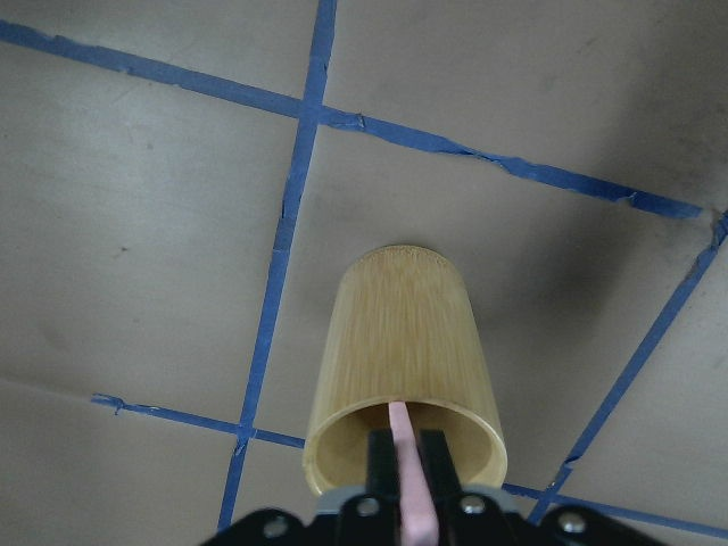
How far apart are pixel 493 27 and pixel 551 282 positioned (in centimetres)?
14.7

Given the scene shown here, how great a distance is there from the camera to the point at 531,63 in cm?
25.5

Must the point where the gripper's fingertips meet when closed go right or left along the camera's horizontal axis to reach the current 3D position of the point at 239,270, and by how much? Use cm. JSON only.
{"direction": "left", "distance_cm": 9.1}

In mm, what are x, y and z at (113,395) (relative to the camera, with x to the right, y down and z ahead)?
(-184, 90, 376)

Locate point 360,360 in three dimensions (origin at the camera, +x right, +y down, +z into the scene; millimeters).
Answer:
(-4, 38, 221)

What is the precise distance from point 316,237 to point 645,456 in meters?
0.288

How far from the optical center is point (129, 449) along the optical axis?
1.321 ft

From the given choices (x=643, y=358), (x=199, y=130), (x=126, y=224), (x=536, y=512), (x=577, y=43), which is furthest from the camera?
(x=536, y=512)

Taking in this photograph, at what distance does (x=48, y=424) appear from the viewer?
394 millimetres

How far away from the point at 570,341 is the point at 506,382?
50 mm

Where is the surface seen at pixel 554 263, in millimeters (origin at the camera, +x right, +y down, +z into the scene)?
(108, -4, 308)

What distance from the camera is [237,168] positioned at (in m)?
0.289

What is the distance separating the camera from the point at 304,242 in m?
0.309

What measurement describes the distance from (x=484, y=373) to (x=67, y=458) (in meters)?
0.354

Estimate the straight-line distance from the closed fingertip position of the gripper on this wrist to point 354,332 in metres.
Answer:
0.090

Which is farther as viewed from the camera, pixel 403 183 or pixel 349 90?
pixel 403 183

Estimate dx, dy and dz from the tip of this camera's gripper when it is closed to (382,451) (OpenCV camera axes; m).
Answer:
(-0.008, -0.011, -0.017)

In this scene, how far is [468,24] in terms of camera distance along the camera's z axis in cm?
24.8

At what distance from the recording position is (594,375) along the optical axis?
34.7 cm

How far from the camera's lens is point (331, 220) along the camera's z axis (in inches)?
11.84

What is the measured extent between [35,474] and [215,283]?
25.5cm

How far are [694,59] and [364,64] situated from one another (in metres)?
0.158

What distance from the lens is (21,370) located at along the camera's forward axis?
1.210ft

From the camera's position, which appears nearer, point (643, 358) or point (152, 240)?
point (152, 240)

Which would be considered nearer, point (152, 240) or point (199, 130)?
point (199, 130)

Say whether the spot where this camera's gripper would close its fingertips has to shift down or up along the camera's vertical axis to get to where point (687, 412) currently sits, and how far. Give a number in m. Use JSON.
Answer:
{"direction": "down", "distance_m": 0.038}

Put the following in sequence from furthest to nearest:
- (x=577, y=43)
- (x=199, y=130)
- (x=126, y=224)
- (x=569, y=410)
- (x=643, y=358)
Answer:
1. (x=569, y=410)
2. (x=643, y=358)
3. (x=126, y=224)
4. (x=199, y=130)
5. (x=577, y=43)
